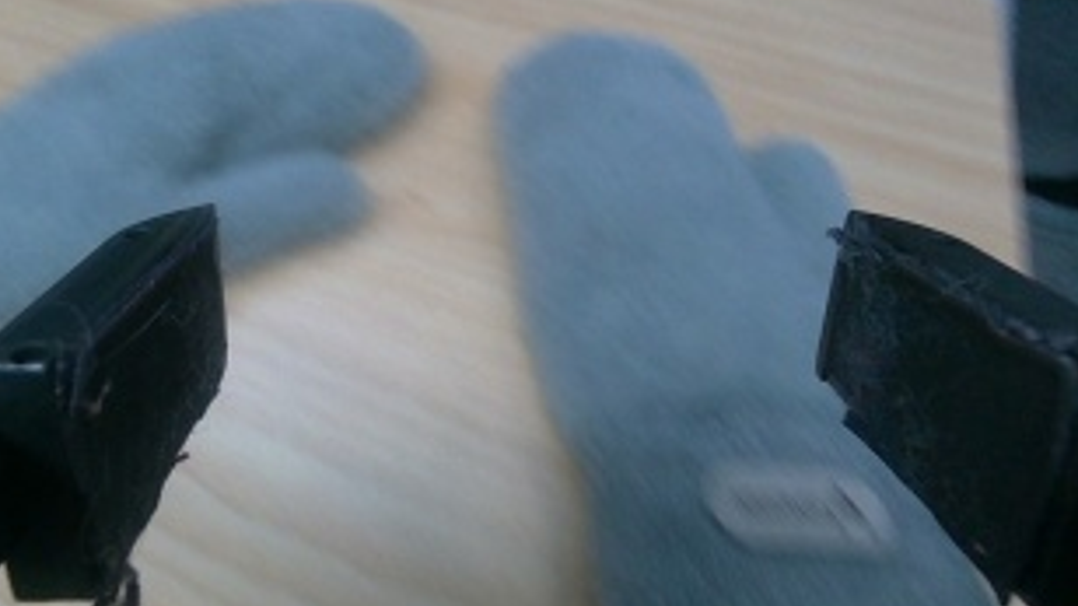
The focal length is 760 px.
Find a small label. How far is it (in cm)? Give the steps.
Pixel: (796, 509)
Endpoints: (712, 511), (887, 511)
Size in pixels = 887 - 712 = 175 px
True size ≈ 3.7 cm
Distance from the camera = focal length * true size / size in pixels = 760 * 3.7 / 175 = 16.1 cm
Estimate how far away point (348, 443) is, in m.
0.199
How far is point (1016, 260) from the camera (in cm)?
24.5
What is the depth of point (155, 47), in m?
0.251
